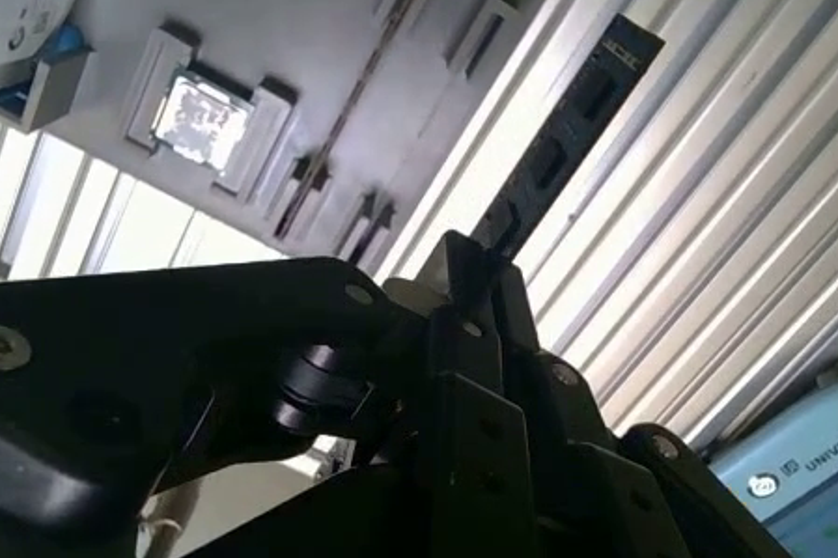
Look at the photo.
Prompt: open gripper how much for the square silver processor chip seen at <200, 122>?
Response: My estimate is 3.7cm.

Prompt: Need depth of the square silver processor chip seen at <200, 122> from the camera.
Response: Around 32.4cm.

